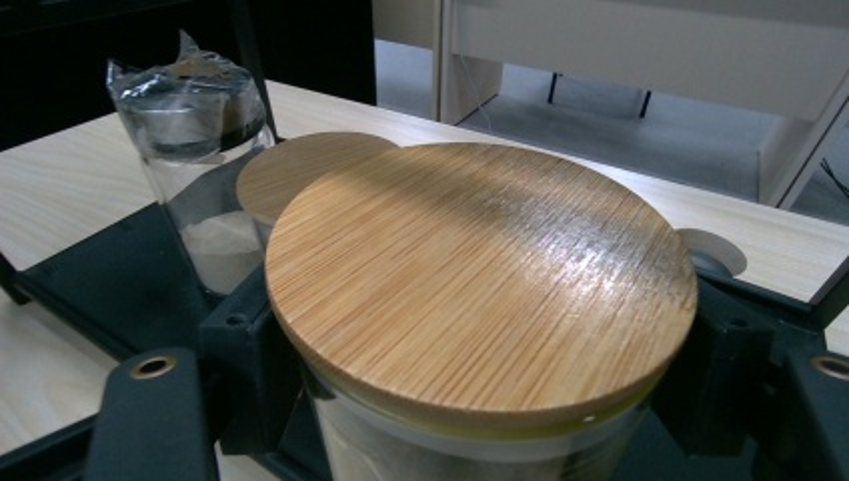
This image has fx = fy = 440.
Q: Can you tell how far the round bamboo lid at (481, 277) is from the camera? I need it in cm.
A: About 5.6 centimetres from the camera.
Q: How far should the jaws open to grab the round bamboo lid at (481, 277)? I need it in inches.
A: Something like 2.1 inches.
